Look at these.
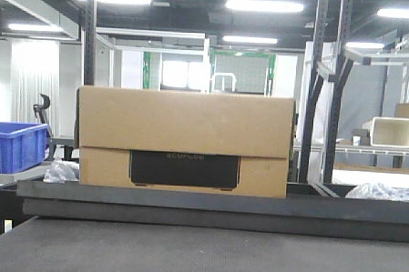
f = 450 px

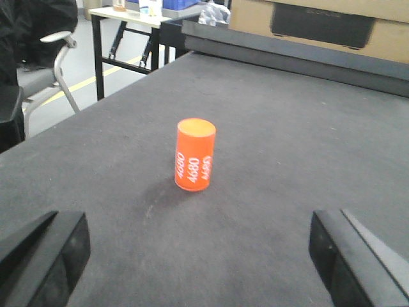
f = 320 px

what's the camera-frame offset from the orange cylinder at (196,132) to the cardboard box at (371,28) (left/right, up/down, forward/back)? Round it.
right 41 cm; up 25 cm; forward 40 cm
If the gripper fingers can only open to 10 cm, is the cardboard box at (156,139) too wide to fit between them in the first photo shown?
yes
